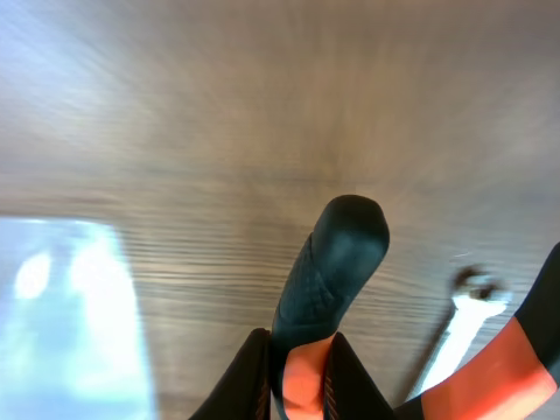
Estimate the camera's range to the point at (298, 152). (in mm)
about 154 mm
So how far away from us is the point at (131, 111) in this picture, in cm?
about 15.4 cm
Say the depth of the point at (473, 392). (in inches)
about 3.1 in
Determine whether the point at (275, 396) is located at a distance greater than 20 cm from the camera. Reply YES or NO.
NO
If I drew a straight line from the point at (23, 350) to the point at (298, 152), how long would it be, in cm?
about 18.0 cm
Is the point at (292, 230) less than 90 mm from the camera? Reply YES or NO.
NO
